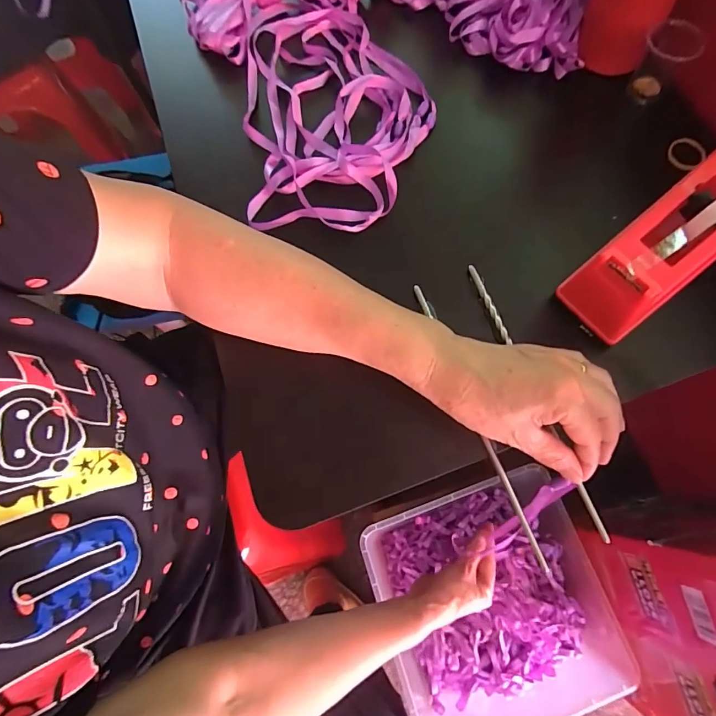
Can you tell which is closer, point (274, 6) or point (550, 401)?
point (550, 401)

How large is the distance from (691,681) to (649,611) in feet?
0.221

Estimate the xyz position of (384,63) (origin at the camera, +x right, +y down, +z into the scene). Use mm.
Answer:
(30, -311, 433)

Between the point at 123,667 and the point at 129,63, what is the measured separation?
4.458ft

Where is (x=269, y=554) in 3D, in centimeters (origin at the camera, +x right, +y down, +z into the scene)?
(-12.8, 29.1, 62.3)

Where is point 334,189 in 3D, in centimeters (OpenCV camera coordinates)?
(-2.1, -16.1, 39.4)

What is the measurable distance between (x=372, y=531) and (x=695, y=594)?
14.93 inches

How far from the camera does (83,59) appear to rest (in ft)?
4.503

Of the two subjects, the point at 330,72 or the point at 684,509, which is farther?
the point at 684,509

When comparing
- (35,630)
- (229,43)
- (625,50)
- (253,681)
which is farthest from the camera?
(229,43)

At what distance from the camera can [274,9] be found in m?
0.473

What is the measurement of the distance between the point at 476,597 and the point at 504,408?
1.096 feet

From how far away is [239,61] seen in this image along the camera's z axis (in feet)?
1.487

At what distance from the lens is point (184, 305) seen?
1.030ft

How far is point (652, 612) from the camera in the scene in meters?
0.444

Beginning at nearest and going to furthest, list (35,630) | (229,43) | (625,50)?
(35,630) → (625,50) → (229,43)

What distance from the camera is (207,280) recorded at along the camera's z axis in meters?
0.290

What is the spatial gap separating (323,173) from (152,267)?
0.176 meters

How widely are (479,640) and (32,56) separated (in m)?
1.685

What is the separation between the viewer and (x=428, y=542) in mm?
679

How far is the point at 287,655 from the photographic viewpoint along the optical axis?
0.367m

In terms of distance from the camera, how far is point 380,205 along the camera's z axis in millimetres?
363

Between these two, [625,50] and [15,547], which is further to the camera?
[625,50]
